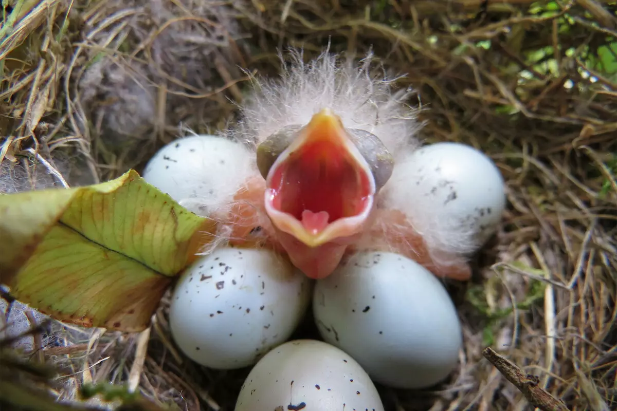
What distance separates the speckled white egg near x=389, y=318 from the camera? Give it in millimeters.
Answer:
Around 53 millimeters.
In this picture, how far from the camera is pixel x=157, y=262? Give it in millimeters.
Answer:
Roughly 55 millimeters from the viewpoint.
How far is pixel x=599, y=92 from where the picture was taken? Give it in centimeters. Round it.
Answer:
Maybe 7 centimeters.
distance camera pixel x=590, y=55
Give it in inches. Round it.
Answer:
3 inches or so.
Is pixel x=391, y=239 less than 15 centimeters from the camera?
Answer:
Yes
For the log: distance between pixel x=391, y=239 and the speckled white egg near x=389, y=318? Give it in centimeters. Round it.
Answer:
I get 1 centimeter.
